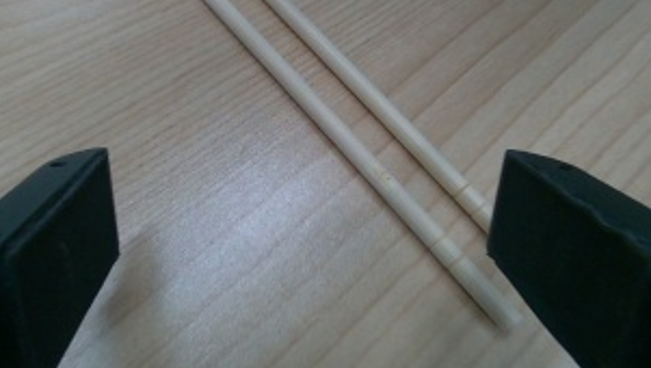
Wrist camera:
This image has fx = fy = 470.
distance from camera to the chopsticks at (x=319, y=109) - 5.3 in
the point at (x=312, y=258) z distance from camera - 4.7 in
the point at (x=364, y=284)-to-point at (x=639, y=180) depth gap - 1.0 in
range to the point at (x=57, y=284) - 2.8 in
